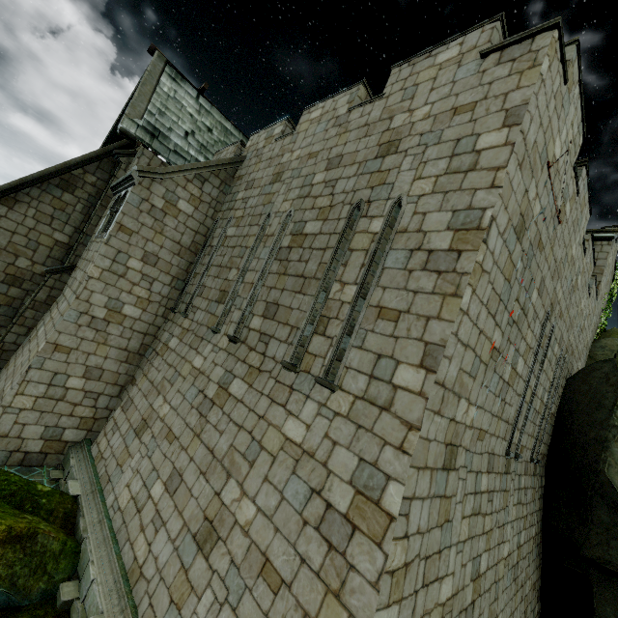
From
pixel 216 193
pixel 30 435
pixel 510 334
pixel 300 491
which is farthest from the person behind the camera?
pixel 216 193

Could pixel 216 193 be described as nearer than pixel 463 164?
No

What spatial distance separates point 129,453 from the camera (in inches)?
295

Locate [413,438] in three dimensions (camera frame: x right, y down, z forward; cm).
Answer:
(133, 164, 391)

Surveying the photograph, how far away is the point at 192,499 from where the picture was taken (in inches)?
217

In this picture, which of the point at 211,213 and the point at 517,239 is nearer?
the point at 517,239

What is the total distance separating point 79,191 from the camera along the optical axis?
1181cm

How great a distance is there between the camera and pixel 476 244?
432 cm

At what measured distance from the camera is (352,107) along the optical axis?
7840 millimetres

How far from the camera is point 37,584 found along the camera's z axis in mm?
5336

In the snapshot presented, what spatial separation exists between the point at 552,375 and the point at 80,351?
1421cm

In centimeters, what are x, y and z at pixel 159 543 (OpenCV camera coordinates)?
(-262, 411, 542)

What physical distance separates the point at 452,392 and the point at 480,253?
1.99 metres

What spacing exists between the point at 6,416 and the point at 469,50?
1350 cm

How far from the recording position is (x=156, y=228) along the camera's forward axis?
33.1ft

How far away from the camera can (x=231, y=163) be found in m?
11.2

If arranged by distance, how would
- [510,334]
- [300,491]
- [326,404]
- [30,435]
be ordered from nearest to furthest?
1. [300,491]
2. [326,404]
3. [510,334]
4. [30,435]

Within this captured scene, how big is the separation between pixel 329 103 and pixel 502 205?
255 inches

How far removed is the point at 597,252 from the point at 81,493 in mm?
20626

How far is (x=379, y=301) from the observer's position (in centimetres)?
505

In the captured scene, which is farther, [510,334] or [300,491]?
[510,334]

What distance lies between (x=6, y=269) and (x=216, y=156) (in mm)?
9047

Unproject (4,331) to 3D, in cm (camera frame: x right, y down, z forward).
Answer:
(-1091, 81, 1107)
